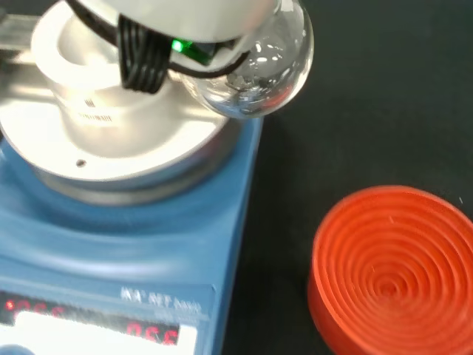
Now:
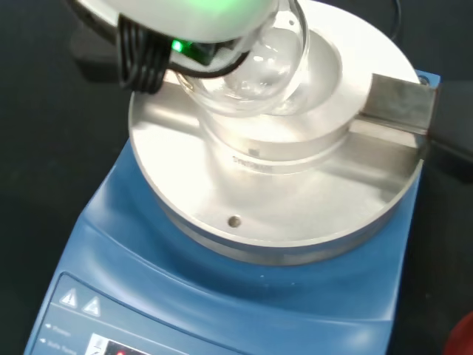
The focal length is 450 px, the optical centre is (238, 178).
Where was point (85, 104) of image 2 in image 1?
out of view
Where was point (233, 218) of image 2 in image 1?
[80, 161]
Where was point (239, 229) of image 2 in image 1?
[85, 168]
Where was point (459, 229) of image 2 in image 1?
[317, 175]
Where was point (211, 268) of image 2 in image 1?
[78, 215]
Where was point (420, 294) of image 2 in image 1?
[285, 231]
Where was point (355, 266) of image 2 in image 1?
[202, 198]
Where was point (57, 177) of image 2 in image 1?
out of view
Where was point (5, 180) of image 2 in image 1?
out of view
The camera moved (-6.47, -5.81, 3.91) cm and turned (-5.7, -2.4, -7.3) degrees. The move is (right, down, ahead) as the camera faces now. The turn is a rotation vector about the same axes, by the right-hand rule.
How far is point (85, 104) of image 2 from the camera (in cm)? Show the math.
In image 1: out of view, so can't triangulate
Depth by eye ≈ 32.9 cm
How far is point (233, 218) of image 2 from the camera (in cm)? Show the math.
In image 1: (80, 161)
Lens distortion: small
Without the rotation = (80, 161) rotated by (5.7, 2.4, 7.3) degrees = (106, 98)
Parallax in x = 106 - 233 = -127 px
Pixels from centre = 106 - 238 = -132 px
Depth = (focal length * move right - pixels from centre * move ahead) / parallax = (450 * (-6.47) - (-132) * 3.91) / (-127) = (-2911.5 - (-516.12)) / (-127) = -2395.38 / (-127) = 18.9 cm
